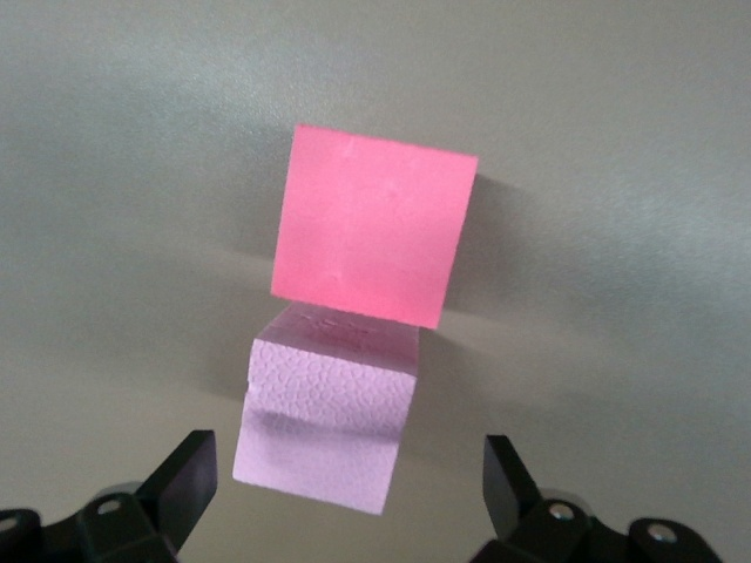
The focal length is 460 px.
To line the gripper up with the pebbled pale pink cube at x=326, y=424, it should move 9 millimetres to the left and 12 millimetres up.
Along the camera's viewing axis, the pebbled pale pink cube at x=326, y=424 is 166 millimetres out.
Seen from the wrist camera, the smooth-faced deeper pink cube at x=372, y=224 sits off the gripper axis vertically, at 84 millimetres up.
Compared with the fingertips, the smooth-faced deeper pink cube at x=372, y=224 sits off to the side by 8 millimetres to the right.
